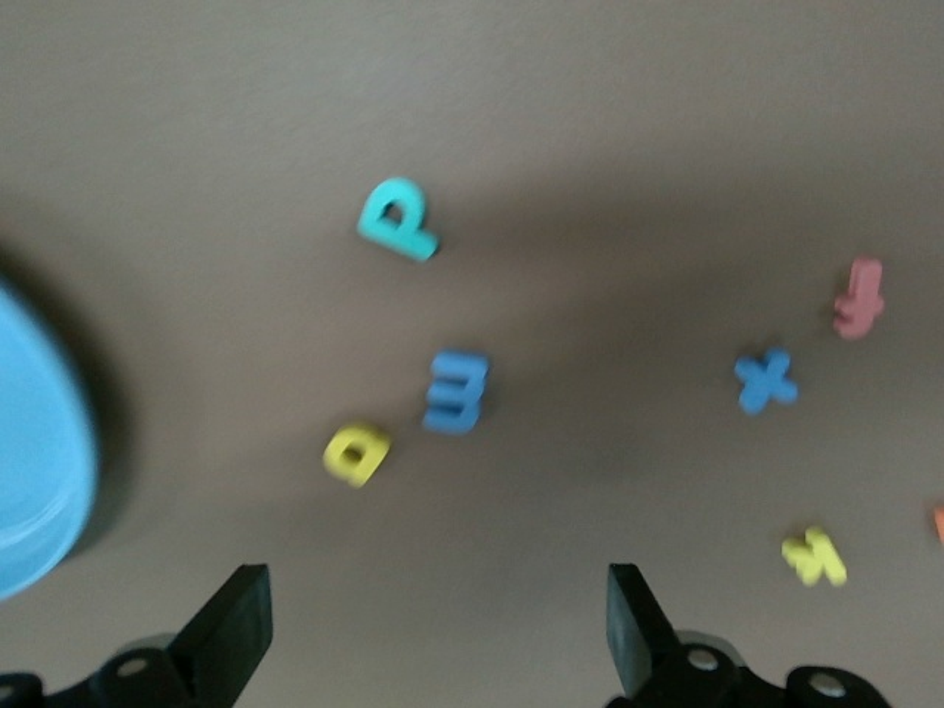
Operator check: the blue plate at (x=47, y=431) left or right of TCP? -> Left.
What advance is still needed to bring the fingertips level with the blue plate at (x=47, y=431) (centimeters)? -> 8.7 cm.
